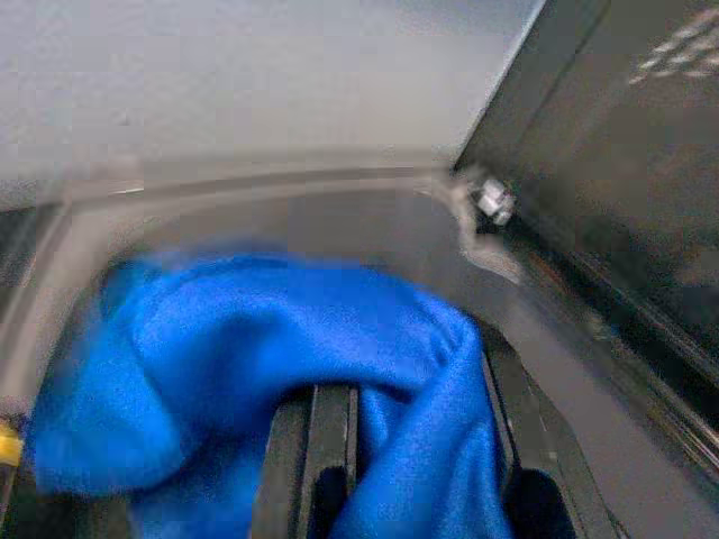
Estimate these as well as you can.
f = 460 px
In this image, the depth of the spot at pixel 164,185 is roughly 26 centimetres.
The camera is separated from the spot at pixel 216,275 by 8 centimetres.
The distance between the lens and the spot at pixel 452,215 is 30 centimetres.
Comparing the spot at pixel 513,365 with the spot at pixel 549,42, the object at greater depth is the spot at pixel 549,42.
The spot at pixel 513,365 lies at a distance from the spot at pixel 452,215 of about 23 centimetres.
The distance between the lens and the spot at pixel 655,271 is 25 centimetres.
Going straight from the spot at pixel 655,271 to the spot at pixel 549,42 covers 15 centimetres.
